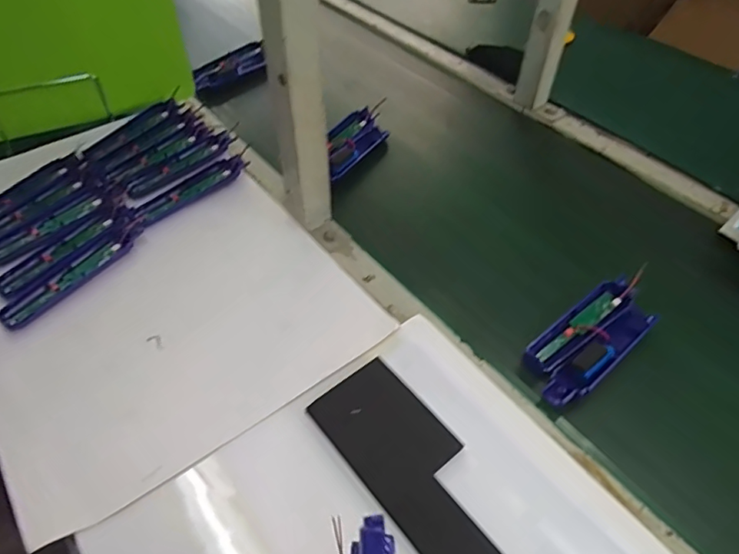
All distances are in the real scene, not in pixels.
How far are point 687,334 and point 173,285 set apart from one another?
85.6 cm

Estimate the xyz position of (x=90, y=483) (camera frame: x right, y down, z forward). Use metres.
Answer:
(-0.234, 0.172, 0.434)

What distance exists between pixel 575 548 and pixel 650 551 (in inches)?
2.25

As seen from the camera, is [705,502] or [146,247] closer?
[146,247]

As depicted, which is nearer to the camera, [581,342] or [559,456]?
[559,456]

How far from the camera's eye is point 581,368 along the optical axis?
0.516 m

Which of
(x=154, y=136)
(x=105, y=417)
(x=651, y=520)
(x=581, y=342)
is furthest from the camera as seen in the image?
(x=154, y=136)

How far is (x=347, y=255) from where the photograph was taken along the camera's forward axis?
2.076ft

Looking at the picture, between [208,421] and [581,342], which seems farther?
[581,342]

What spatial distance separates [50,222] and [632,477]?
1.015m

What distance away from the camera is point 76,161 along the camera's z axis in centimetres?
69.2

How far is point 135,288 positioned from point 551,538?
0.482m

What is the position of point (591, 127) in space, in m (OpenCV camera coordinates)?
(0.358, -0.241, 0.821)

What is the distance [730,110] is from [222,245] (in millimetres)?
936

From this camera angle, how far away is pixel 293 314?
21.80 inches

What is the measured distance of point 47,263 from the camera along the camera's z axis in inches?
22.62

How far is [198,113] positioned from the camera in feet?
2.591

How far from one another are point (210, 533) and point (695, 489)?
82.2 centimetres

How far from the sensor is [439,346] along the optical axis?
1.764 feet

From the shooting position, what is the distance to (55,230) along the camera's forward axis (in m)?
0.603

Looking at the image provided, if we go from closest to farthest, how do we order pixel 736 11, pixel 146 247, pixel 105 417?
pixel 105 417, pixel 146 247, pixel 736 11

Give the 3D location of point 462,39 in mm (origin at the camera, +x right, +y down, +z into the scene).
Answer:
(225, -573, 1224)

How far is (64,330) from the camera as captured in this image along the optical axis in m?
0.536
